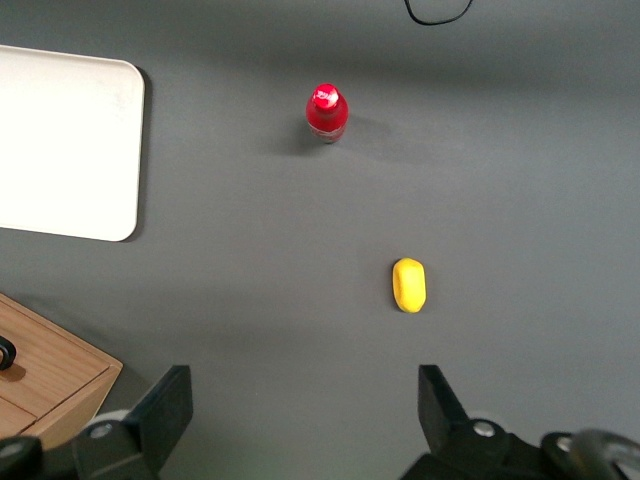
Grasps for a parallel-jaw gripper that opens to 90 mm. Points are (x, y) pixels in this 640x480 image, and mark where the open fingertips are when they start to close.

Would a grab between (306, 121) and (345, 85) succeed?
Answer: Yes

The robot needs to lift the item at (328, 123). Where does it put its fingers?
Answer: [[300, 101], [349, 113]]

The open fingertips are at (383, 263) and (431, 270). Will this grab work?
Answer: Yes

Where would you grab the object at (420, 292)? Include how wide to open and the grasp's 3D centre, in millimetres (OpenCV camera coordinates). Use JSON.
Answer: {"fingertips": [[386, 283], [428, 283]], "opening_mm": 64, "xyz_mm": [125, 66, 585]}

